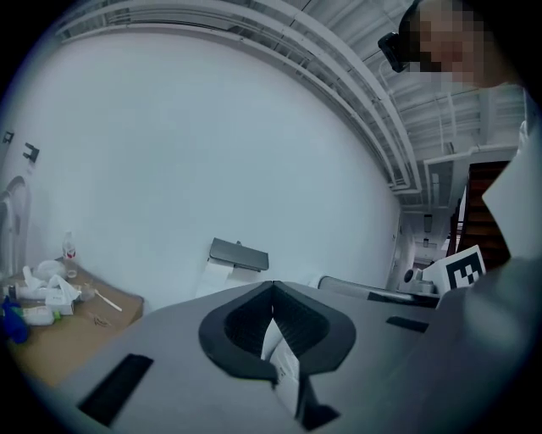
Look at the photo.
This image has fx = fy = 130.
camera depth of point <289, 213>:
75.8 cm
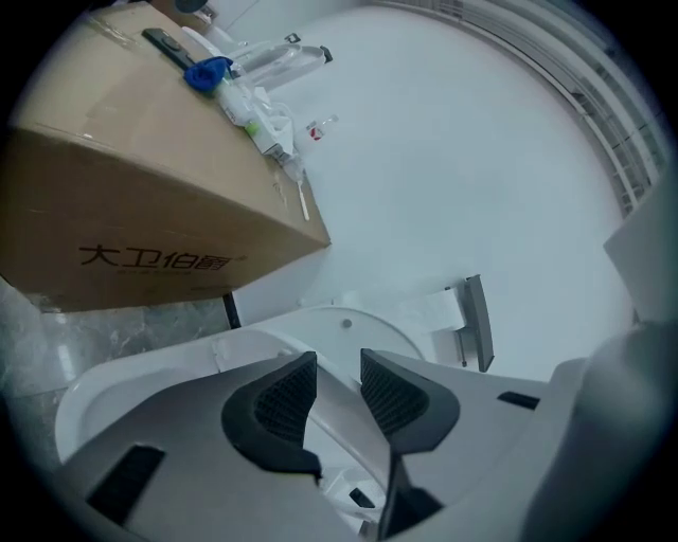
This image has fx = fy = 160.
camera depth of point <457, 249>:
44.2 cm
